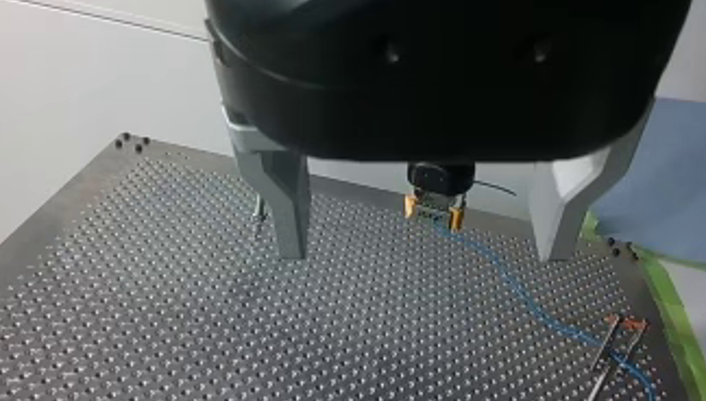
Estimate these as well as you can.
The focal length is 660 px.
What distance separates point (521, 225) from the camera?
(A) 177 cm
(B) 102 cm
B

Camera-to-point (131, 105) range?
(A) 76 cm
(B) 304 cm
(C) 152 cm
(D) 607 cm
C

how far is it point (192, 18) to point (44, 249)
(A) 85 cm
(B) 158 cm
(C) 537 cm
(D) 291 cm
A

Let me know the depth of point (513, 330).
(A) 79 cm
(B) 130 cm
A

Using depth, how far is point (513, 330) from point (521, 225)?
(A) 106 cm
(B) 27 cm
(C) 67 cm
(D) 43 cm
B

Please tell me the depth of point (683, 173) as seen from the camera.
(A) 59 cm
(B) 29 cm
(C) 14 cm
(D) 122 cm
D

